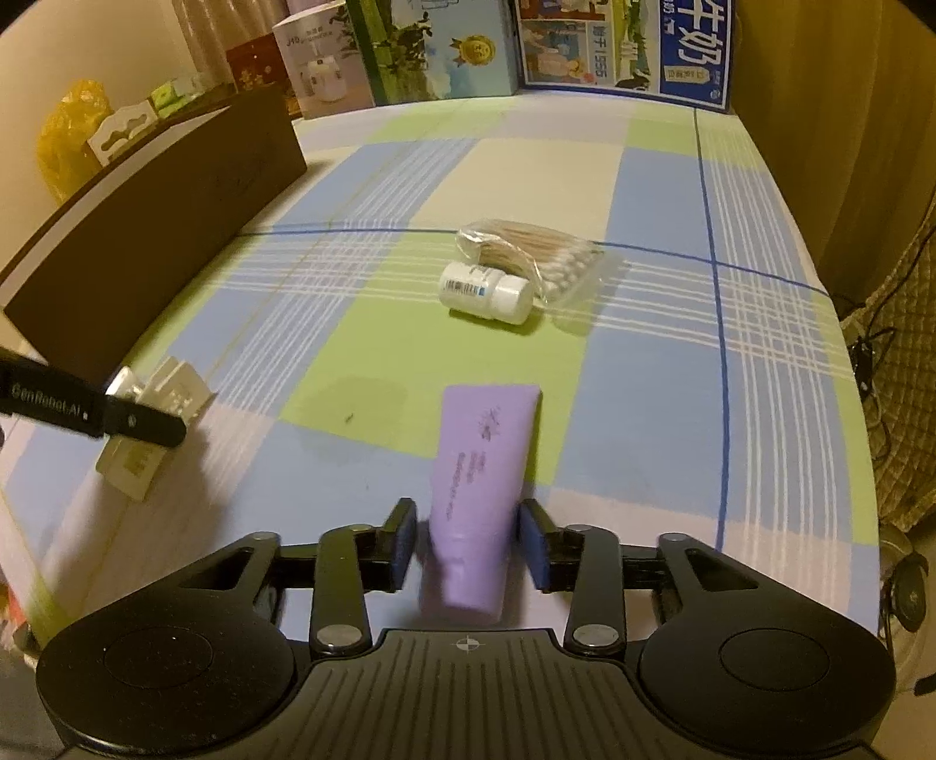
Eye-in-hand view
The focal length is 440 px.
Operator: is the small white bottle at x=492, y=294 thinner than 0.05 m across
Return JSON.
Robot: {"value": true}
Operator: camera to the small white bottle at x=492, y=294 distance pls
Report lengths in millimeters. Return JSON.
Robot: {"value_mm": 223}
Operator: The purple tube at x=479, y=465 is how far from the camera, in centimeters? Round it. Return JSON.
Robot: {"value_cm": 15}
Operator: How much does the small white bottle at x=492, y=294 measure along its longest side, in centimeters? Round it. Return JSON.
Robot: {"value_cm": 5}
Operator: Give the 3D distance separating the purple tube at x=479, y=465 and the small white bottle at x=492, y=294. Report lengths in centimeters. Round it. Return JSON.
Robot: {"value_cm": 11}
